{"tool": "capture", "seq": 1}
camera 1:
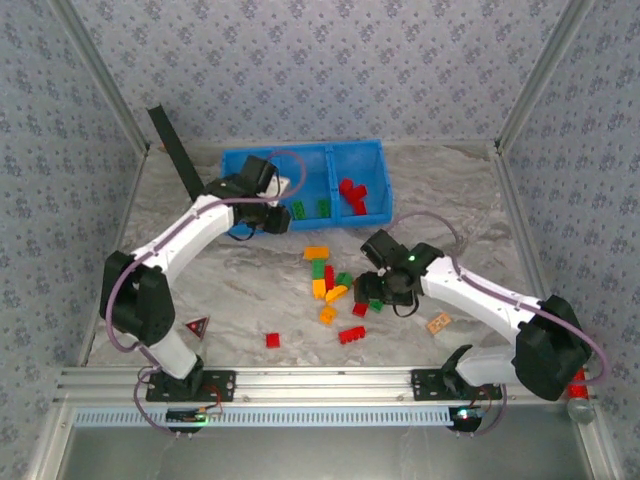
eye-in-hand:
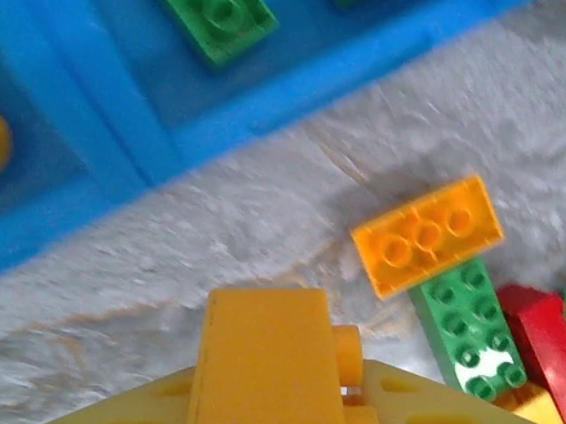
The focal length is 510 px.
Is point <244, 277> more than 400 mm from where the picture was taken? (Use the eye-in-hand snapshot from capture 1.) no
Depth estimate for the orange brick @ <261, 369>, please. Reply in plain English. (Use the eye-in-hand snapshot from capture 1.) Measured from the camera, the orange brick @ <261, 369> is 71 mm away.
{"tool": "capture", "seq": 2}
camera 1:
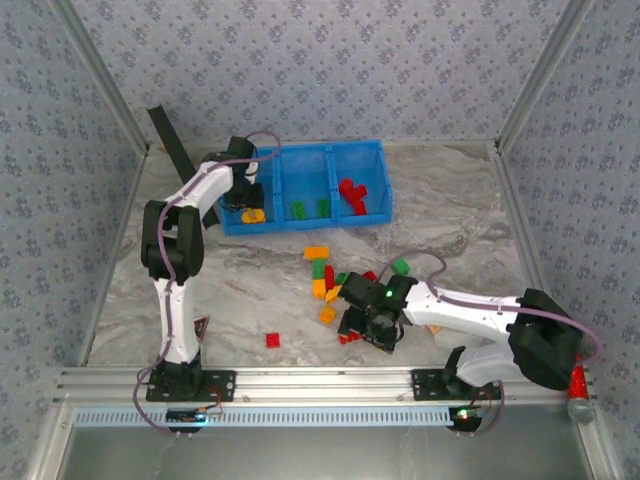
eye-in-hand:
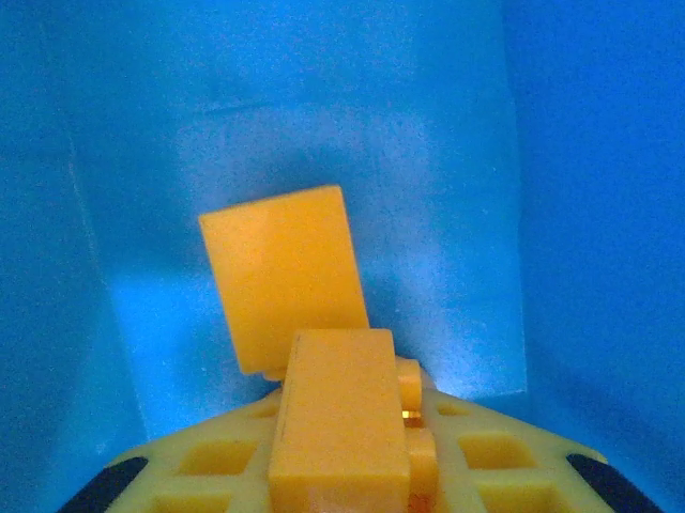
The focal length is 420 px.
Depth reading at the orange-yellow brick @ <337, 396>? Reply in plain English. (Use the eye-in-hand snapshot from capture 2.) The estimated depth of the orange-yellow brick @ <337, 396> from the camera is 69 mm.
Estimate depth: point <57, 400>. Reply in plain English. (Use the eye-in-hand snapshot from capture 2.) In camera coordinates, point <57, 400> has a depth of 99 mm.
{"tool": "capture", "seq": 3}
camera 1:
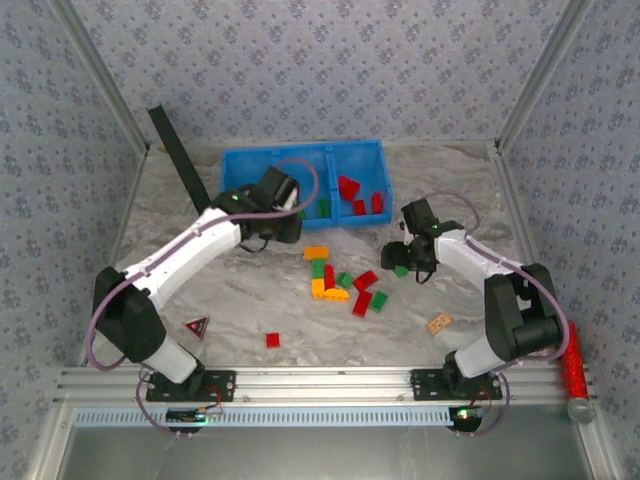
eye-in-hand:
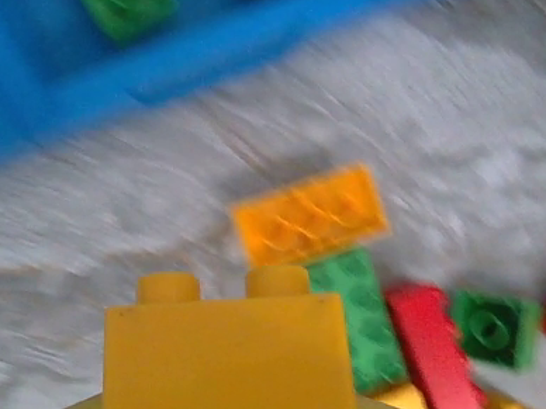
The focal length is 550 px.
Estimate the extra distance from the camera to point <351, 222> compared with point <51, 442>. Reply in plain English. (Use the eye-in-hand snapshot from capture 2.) The distance from the camera to point <351, 222> exceeds that to point <51, 442> by 30 mm.
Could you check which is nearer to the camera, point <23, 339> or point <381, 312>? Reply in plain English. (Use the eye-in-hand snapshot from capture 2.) Measured from the camera, the closer of point <23, 339> and point <381, 312> is point <23, 339>.
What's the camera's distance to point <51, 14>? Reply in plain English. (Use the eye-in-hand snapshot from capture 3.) The depth of point <51, 14> is 247 mm.
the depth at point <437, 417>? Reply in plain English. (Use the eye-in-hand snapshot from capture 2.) The scene depth at point <437, 417> is 75 mm.
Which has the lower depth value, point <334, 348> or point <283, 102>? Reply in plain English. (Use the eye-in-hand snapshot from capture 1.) Comparing point <334, 348> and point <283, 102>, the smaller distance from the camera belongs to point <334, 348>.
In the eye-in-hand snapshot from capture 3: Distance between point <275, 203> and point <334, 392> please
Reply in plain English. The 3D distance between point <275, 203> and point <334, 392> comes to 177 mm.
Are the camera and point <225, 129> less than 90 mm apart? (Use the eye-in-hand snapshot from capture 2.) no
